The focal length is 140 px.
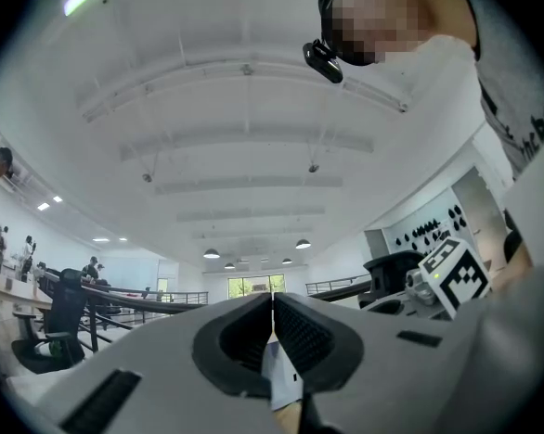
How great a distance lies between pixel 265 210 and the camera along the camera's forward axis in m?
4.789

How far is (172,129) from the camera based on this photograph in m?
2.006

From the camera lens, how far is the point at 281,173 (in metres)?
3.491

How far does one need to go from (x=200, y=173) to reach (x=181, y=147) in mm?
880

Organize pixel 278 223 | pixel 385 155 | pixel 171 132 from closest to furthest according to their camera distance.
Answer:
pixel 171 132 < pixel 385 155 < pixel 278 223

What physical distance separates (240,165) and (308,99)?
1941 mm

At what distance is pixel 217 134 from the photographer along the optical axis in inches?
92.03

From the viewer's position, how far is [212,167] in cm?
302.0

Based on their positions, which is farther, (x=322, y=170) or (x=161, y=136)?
(x=322, y=170)

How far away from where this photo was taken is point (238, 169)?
125.40 inches

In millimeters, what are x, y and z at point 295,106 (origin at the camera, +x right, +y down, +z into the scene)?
(403, -1873, 2005)

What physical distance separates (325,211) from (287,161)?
281.3 centimetres

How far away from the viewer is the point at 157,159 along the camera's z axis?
2.451 meters

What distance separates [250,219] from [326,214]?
2921 mm

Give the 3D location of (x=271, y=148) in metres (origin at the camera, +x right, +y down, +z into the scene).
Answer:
(-0.006, -1.438, 2.787)

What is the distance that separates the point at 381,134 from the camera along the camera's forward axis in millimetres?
2431

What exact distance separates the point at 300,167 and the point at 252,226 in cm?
301.9

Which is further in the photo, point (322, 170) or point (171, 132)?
point (322, 170)

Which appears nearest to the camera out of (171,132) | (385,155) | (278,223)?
(171,132)

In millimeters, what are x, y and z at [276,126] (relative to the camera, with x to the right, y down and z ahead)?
(82, -1671, 2337)

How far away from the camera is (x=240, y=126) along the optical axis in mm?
2262

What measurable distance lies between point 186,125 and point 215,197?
2.183 meters

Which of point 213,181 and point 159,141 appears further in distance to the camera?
point 213,181
